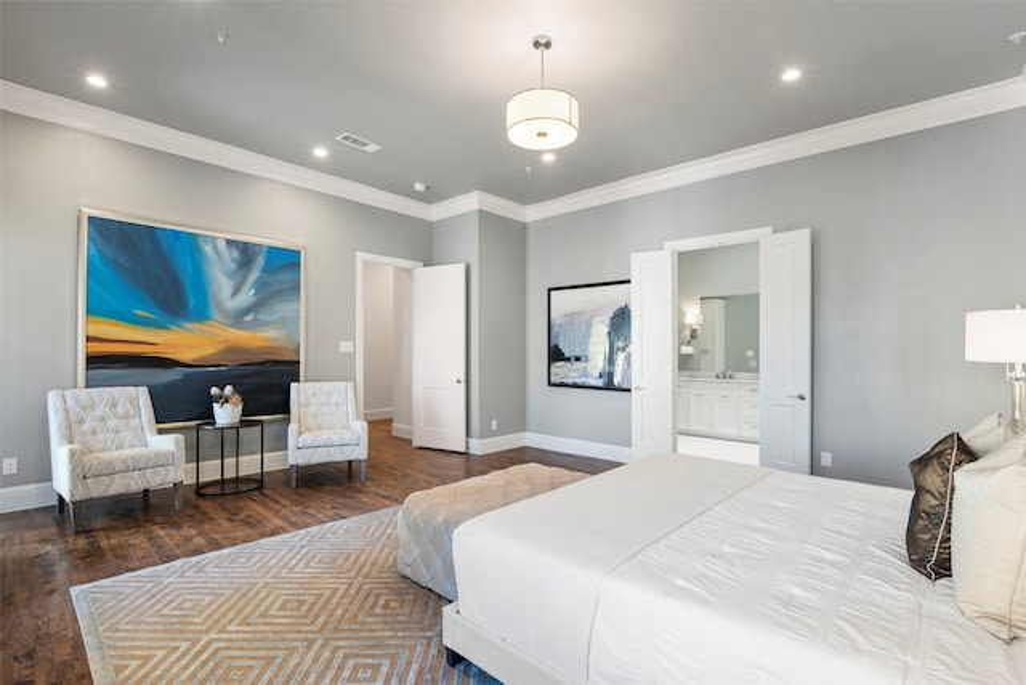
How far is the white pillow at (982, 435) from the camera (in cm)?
171.0
